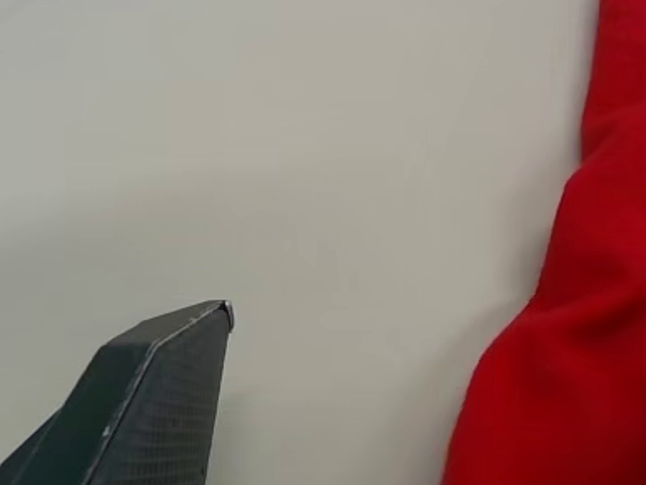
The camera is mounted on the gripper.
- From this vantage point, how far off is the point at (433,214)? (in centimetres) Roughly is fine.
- Around 12 cm
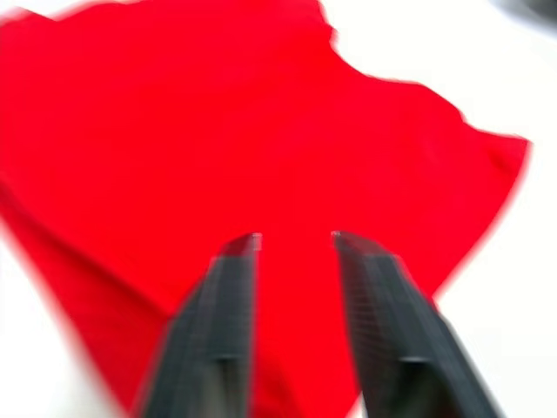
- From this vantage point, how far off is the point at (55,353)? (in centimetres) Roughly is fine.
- Around 14 cm
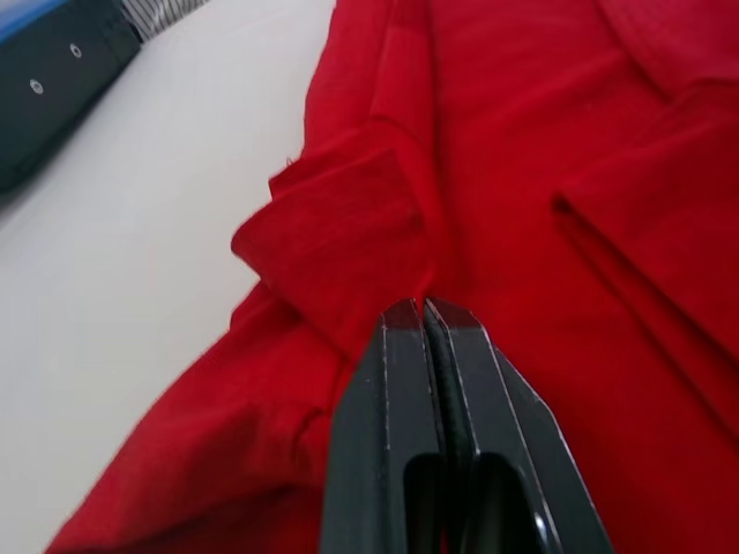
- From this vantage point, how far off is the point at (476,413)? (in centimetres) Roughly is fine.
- Around 6 cm
